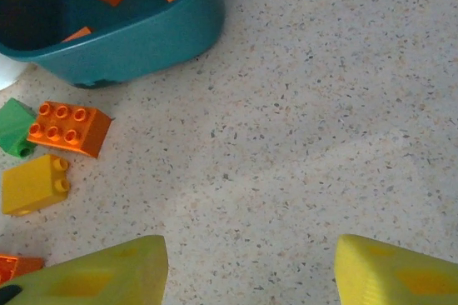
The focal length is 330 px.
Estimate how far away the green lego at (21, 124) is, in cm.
23.2
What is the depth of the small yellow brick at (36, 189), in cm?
23.9
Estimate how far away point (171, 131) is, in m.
0.231
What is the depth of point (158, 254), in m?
0.086
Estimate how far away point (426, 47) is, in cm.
21.6
